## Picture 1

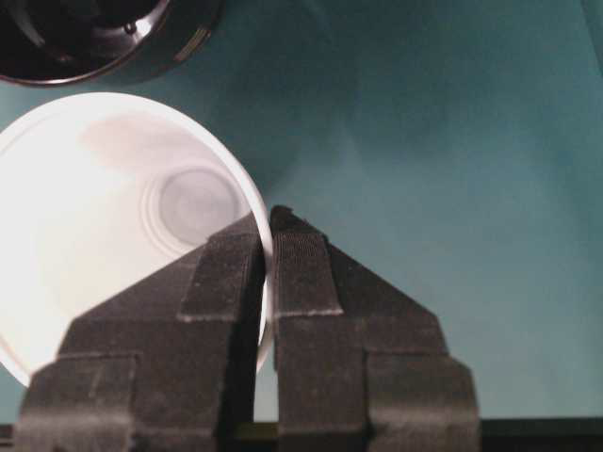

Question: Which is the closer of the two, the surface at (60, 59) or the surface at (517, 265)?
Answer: The surface at (60, 59).

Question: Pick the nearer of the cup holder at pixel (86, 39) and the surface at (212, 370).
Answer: Closer: the surface at (212, 370)

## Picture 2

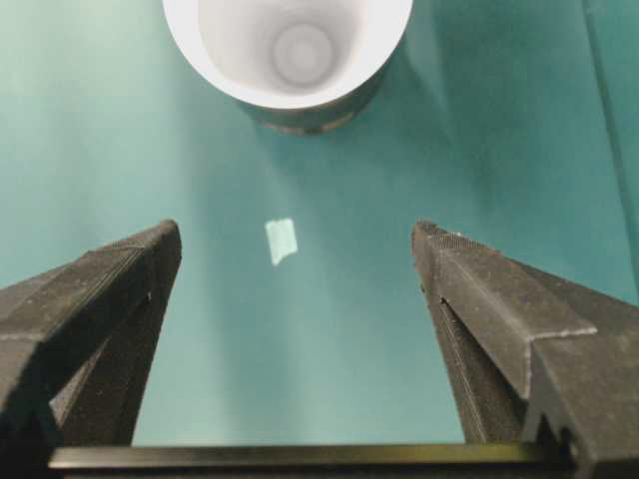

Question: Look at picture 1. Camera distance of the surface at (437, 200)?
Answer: Somewhere near 21.2 cm.

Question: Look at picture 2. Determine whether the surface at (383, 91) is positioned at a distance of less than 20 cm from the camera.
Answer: No.

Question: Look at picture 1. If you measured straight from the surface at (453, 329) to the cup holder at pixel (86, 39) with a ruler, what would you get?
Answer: approx 16.0 cm

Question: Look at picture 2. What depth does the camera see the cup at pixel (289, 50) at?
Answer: Roughly 28.3 cm from the viewpoint.

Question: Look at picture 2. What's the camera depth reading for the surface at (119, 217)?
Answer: 29.6 cm, roughly.

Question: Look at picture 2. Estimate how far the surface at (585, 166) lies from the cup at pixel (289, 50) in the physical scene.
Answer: About 14.2 cm, straight-line.

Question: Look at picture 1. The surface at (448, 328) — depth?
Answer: It's about 22.5 cm away.

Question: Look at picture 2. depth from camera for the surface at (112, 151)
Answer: I'd estimate 29.5 cm.

